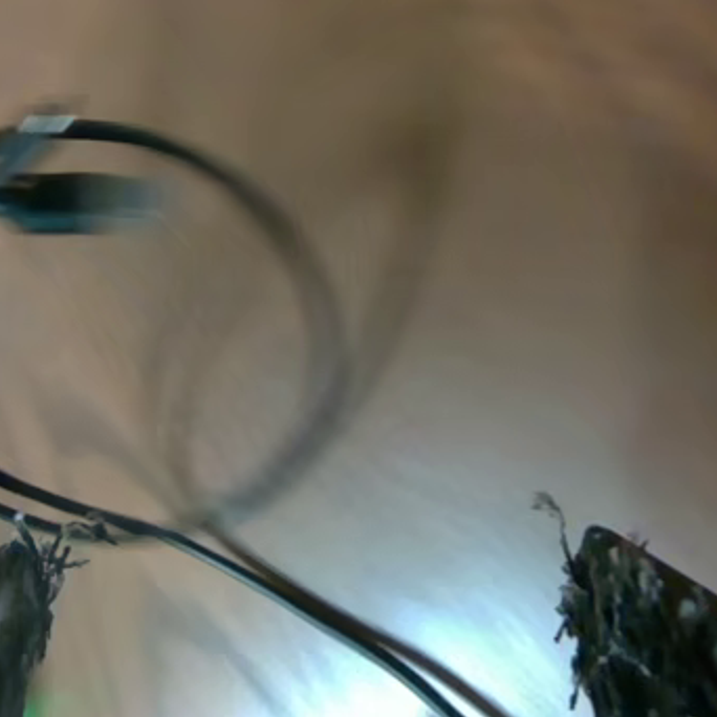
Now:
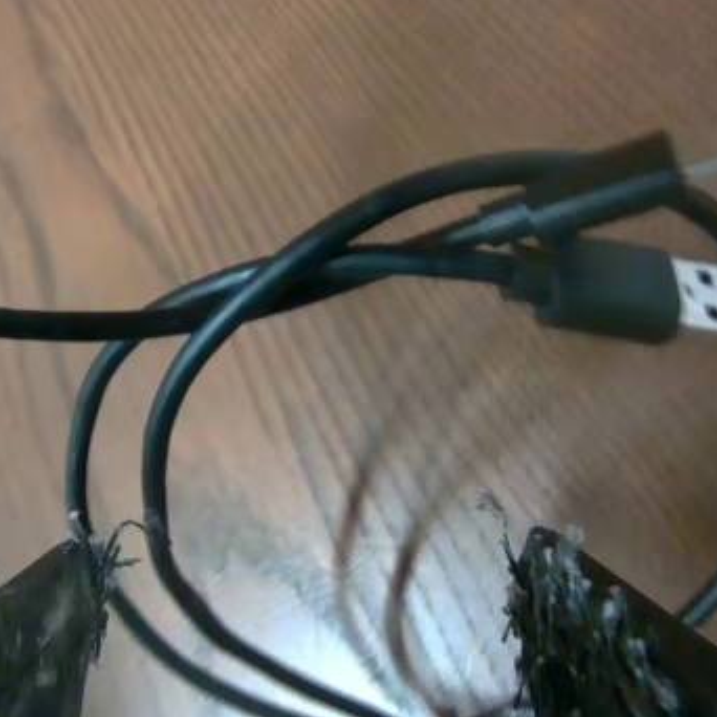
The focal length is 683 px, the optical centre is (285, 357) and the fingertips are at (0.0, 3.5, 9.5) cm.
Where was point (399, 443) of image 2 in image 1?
[178, 327]
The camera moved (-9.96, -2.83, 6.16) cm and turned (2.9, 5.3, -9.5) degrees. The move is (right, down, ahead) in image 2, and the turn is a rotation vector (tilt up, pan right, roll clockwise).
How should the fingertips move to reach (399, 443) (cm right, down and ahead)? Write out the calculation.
In image 1: (178, 327)
Lens distortion: small
With the camera's turn undone = (178, 327) rotated by (-2.9, -5.3, 9.5) degrees = (116, 338)
Disparity in x = 116 - 399 = -283 px
Pixels from centre = 116 - 285 = -169 px
Depth = (focal length · move right - pixels from centre · move ahead) / disparity = (683 · (-9.96) - (-169) · 6.16) / (-283) = (-6802.68 - (-1041.04)) / (-283) = -5761.64 / (-283) = 20.4 cm
Right of the camera = (x - centre x) · depth / focal length = (399 - 285) · 20.4 / 683 = 3.4 cm
Down from the camera = (y - centre y) · depth / focal length = (443 - 357) · 20.4 / 683 = 2.6 cm
From the fingertips = (right, down, depth) - fingertips = (3.4, 2.6, 20.4) - (0.0, 3.5, 9.5) = (3.4, -0.9, 10.9) cm
Between the fingers? no
